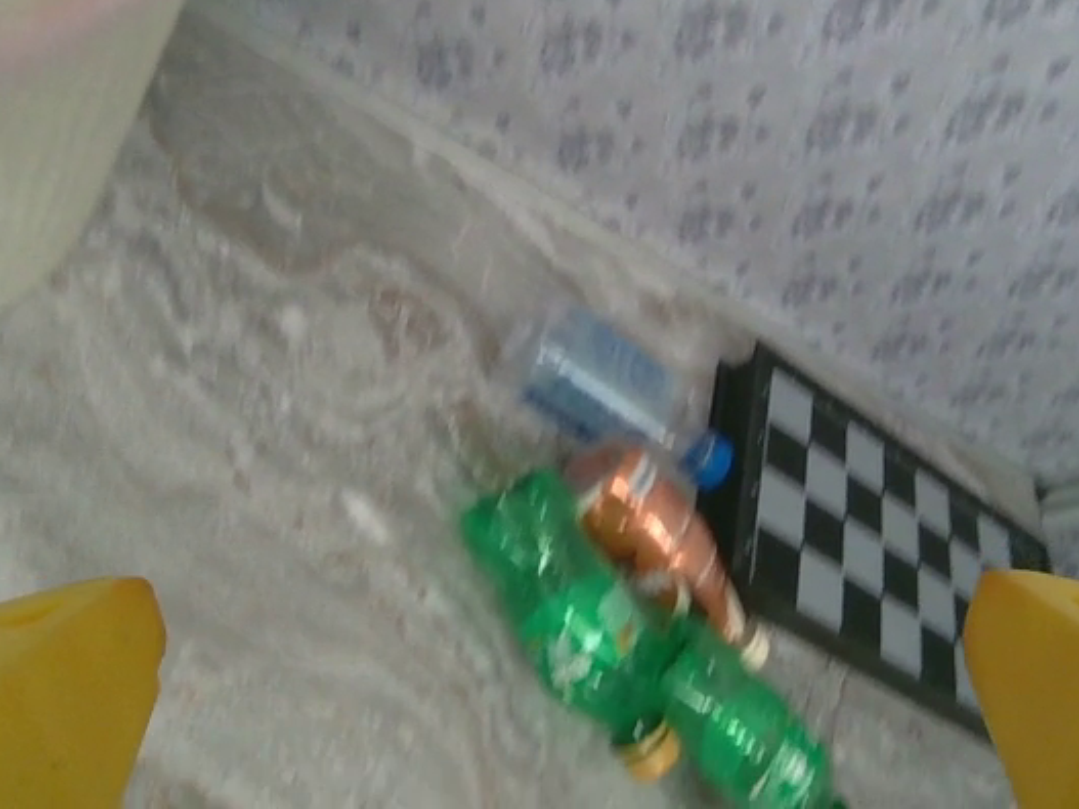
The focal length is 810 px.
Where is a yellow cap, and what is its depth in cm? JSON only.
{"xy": [650, 756], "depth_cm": 39.4}
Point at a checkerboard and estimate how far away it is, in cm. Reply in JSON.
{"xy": [850, 541], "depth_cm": 55.2}
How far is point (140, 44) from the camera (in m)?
0.24
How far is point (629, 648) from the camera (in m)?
0.39
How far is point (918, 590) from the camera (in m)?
0.57
